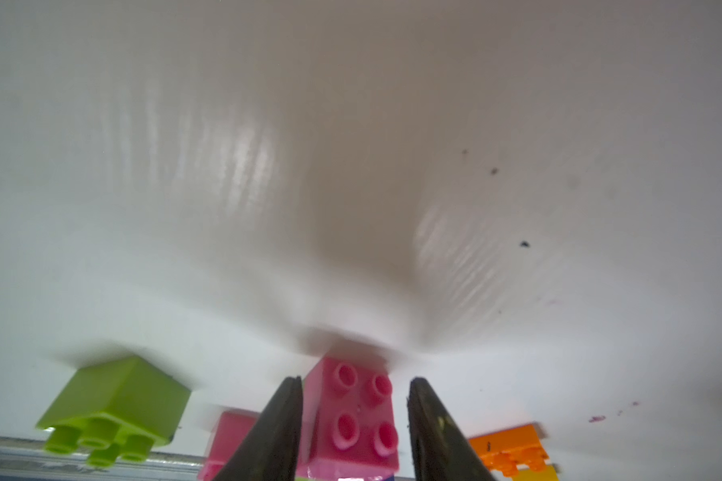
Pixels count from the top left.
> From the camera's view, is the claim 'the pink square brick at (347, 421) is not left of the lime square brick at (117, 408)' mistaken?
no
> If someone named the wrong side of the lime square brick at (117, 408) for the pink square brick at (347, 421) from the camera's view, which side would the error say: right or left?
left
